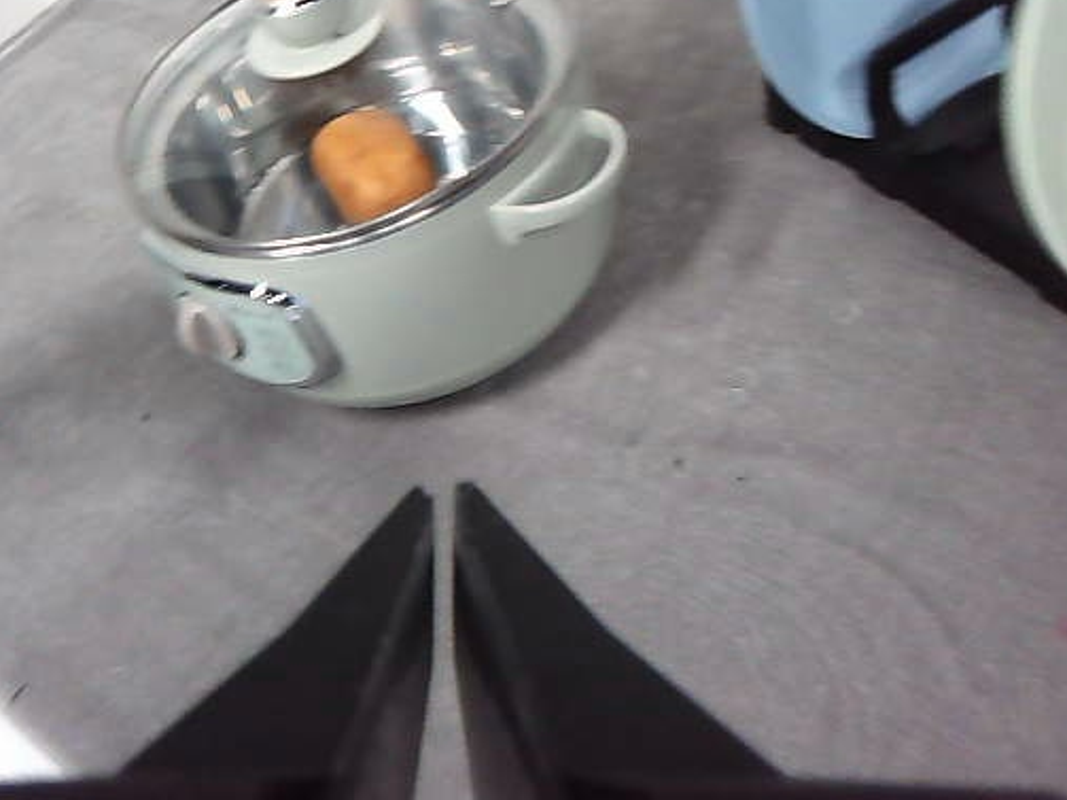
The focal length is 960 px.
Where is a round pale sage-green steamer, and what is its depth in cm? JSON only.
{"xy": [380, 312], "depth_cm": 42.6}
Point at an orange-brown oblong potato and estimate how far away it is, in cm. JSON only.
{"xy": [372, 166], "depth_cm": 49.3}
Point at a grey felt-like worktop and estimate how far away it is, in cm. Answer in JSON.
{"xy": [762, 482], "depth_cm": 42.4}
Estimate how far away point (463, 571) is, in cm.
9.7
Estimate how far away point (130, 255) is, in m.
0.652
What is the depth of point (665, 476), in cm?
43.8
